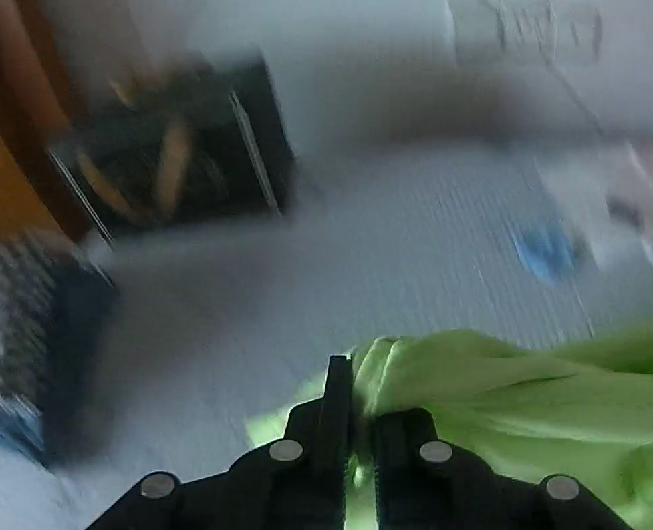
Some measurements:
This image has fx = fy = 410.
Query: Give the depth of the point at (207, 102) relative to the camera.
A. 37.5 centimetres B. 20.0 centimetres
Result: A
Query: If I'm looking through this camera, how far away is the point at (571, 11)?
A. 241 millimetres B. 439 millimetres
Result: B
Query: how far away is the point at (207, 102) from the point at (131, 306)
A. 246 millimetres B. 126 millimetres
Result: A
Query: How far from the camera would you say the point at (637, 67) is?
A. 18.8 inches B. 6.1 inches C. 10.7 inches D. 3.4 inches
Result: A
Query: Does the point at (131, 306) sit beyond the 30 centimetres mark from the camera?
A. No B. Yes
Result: B
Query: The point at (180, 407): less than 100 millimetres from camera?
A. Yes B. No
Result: B
